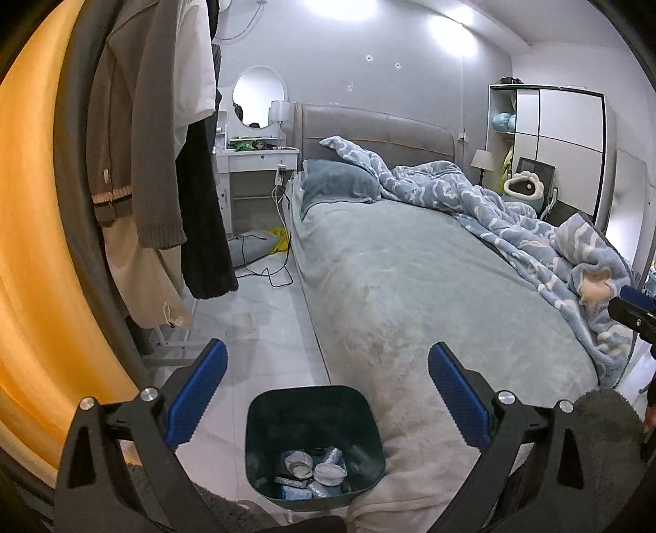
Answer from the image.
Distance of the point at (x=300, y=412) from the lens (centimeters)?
The depth is 46.3 cm.
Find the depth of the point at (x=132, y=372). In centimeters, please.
Estimated at 52.4 cm.
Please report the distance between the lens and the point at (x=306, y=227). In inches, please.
Roughly 43.0 in.
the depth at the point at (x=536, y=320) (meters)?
It's roughly 0.367 m from the lens.
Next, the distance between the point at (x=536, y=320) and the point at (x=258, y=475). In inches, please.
I get 23.8 in.
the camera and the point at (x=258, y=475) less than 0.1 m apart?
nope
